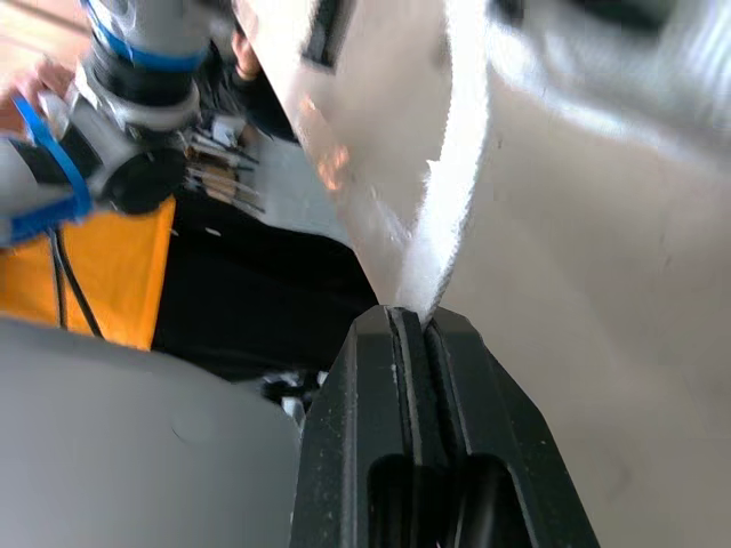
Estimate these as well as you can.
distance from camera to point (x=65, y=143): 10 inches
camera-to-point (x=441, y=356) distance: 3 inches
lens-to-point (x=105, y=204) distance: 10 inches
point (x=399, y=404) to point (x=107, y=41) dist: 10 inches
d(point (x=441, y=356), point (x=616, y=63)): 4 inches
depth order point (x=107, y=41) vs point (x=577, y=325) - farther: Point (x=107, y=41)
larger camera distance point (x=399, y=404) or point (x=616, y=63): Point (x=616, y=63)
